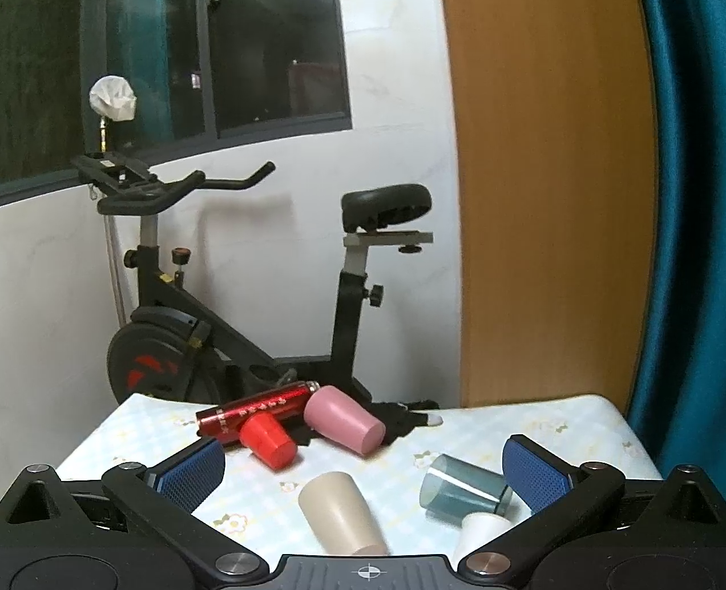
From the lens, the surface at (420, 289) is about 128 cm away.
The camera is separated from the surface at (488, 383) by 66 cm.
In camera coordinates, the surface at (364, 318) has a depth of 133 cm.
